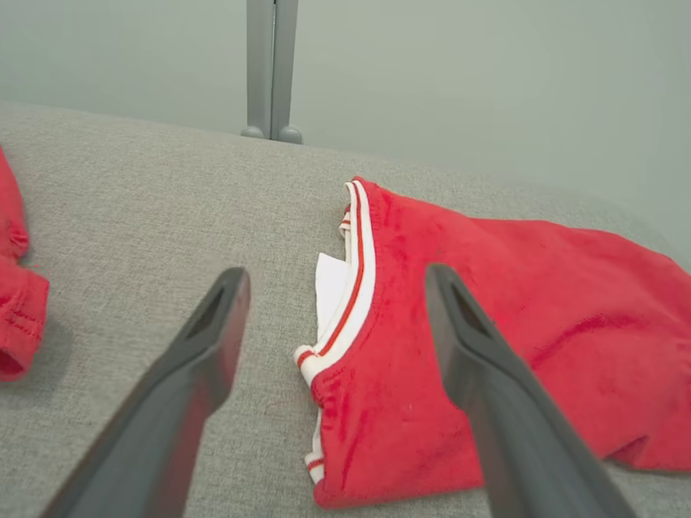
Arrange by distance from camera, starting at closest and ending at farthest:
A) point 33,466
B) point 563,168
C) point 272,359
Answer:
point 33,466 → point 272,359 → point 563,168

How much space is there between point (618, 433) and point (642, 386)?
2.9 centimetres

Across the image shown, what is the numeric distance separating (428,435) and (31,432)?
6.08 inches

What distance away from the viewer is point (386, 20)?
61.0 cm

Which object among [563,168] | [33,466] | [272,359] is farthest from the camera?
[563,168]

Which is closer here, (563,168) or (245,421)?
(245,421)

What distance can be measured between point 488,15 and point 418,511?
62.8 centimetres

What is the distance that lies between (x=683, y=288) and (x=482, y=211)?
5.52 inches

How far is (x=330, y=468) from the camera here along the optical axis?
0.162m

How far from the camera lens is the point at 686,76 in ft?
2.051

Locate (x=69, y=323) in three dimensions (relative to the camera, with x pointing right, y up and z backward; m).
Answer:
(-0.131, -0.031, -0.203)

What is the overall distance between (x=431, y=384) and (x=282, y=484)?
71 mm

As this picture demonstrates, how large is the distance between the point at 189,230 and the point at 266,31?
0.465 meters

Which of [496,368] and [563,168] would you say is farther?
[563,168]

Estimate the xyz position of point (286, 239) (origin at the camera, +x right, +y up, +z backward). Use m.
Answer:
(-0.037, 0.012, -0.280)

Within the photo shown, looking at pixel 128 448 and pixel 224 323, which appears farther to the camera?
pixel 224 323

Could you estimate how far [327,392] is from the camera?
0.182 m

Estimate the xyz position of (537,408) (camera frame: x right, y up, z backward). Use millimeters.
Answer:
(30, -23, -71)

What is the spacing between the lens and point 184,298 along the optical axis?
22.7cm

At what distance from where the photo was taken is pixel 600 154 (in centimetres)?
70.5

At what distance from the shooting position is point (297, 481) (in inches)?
6.84

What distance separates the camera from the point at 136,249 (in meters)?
0.248

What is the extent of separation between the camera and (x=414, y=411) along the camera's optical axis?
0.179 m
